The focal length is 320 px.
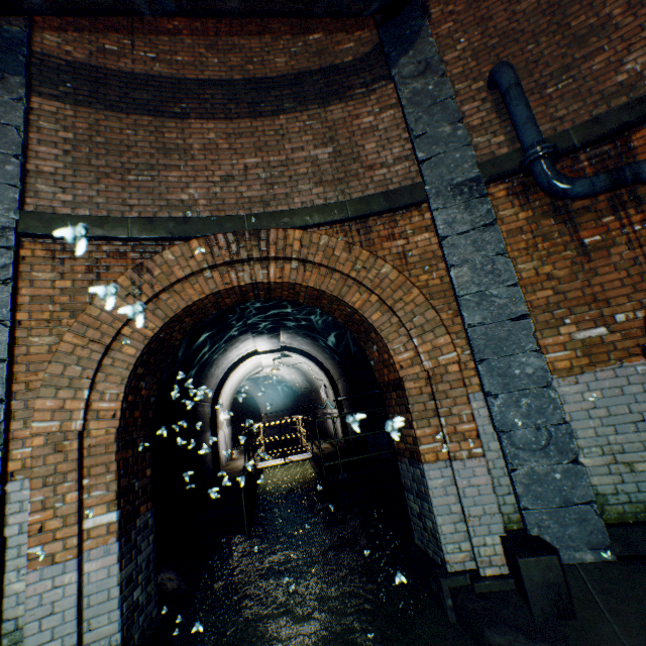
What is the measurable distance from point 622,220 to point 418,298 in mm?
2321

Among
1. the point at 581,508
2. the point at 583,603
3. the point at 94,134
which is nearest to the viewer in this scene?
the point at 583,603

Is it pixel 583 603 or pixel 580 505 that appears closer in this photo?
pixel 583 603

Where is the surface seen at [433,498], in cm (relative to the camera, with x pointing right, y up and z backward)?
(124, -197, -363)

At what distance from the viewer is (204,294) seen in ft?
13.4

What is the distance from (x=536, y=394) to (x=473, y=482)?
1.16 meters

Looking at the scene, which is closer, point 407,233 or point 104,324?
point 104,324

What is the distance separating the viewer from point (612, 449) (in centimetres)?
331

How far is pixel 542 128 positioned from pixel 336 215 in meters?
2.76

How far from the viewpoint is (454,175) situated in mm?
4121

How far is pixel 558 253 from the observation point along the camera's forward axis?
148 inches

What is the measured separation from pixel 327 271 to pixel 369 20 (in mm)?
4296

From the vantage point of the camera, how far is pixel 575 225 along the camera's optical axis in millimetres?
3740

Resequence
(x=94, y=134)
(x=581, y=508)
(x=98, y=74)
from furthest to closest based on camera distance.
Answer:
(x=98, y=74), (x=94, y=134), (x=581, y=508)

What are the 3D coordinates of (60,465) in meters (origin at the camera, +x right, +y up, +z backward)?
(-2.49, -1.35, -3.05)

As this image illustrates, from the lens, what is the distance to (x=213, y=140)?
468cm

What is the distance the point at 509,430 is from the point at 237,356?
9.08 m

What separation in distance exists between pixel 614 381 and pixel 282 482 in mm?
11207

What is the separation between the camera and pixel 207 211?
4.36 m

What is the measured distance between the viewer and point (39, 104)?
160 inches

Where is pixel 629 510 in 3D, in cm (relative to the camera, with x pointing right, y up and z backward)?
(302, -185, -318)

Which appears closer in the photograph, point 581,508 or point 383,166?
point 581,508

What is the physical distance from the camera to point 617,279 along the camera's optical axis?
3510 mm
